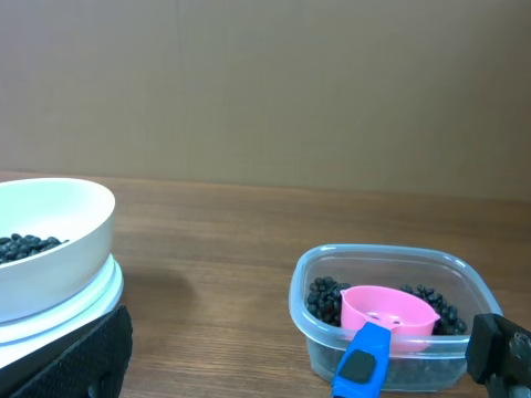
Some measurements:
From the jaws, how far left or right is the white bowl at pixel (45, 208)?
Left 27.4 cm

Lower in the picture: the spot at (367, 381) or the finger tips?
The spot at (367, 381)

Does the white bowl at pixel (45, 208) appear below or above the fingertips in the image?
Above

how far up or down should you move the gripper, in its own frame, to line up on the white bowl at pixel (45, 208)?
Down 9.3 cm

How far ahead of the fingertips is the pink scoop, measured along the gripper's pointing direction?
17.8 cm

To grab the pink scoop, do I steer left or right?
Right

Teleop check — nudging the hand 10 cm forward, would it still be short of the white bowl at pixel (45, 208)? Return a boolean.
True

